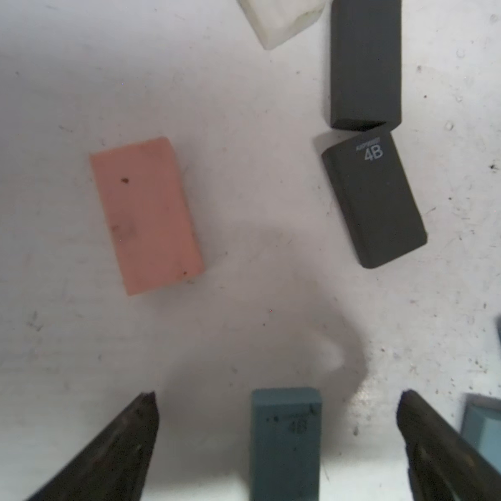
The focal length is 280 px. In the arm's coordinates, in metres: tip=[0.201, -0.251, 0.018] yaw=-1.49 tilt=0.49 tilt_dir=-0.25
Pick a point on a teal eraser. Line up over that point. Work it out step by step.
Teal eraser: at (284, 443)
Where the gripper would land: (273, 403)
Offset right in the image ≈ 0.004 m
Offset up in the image ≈ -0.013 m
Image right, in the arm's axes = (cos(yaw), sin(yaw)) = (cos(-1.49), sin(-1.49)) = (0.081, -0.997)
Image up, in the arm's axes = (-sin(yaw), cos(yaw)) = (0.997, 0.081)
Move = offset right × image right + offset up × image up = 0.004 × (0.081, -0.997) + (-0.013) × (0.997, 0.081) = (-0.013, -0.005) m
Goal = tip + move = (0.201, -0.251) + (-0.013, -0.005) = (0.188, -0.256) m
Distance to move = √((-0.013)² + (-0.005)²) = 0.014 m
Lined up before the move (within 0.02 m)? 0.014 < 0.02, so yes
